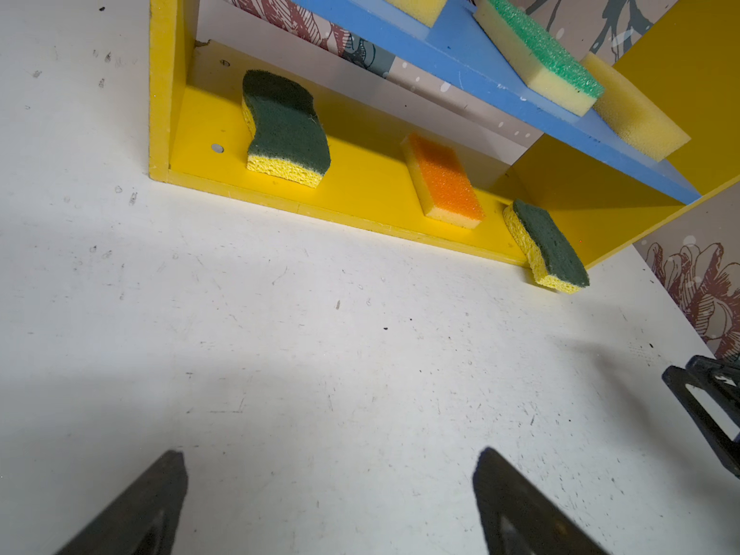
TCP vertical move in camera frame for the orange-topped sponge @ (x=445, y=180)	up
the orange-topped sponge @ (x=445, y=180) left or right of hand	right
TCP approach distance the orange-topped sponge @ (x=445, y=180) (centimetres)	30.3
